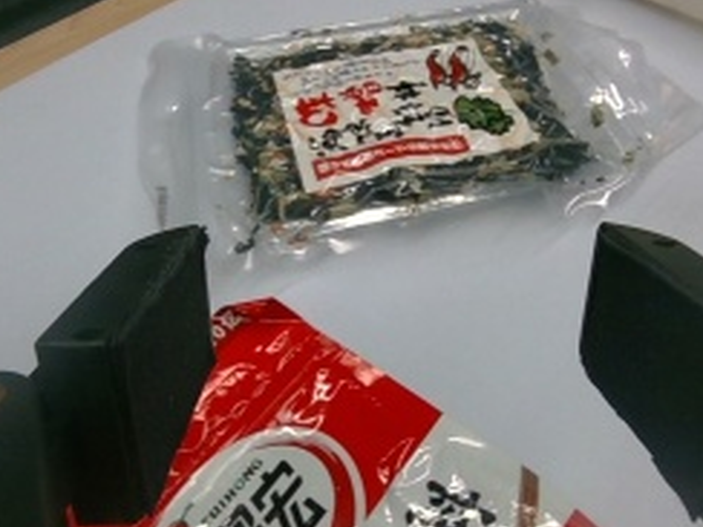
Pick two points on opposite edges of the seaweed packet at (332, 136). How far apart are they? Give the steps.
Physical size ≈ 27.6 cm
Edges: (141, 161), (684, 93)
Apparent size = √((684 - 141)² + (161 - 93)²) = 547 px
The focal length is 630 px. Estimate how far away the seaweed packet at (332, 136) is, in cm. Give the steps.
Depth = focal length × physical size / apparent size = 630 × 27.6 / 547 = 31.8 cm
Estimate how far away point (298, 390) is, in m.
0.25
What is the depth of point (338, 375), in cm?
25.4
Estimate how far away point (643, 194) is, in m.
0.31
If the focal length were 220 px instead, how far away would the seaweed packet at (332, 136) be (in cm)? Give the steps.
Depth = focal length × physical size / apparent size = 220 × 27.6 / 547 = 11.1 cm
